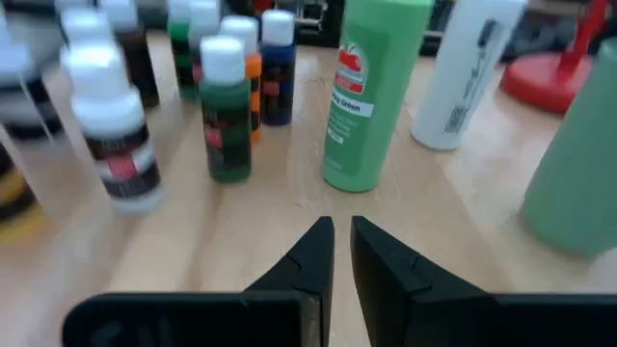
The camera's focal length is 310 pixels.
lateral gap from the gripper to the taller white bottle at (483, 22):
right: 11.9 centimeters
the green bottle at (380, 41) forward separation from the fingertips along the gripper's pointing direction:
9.4 centimeters
the green bottle at (380, 41) side relative to gripper (left/right):
right
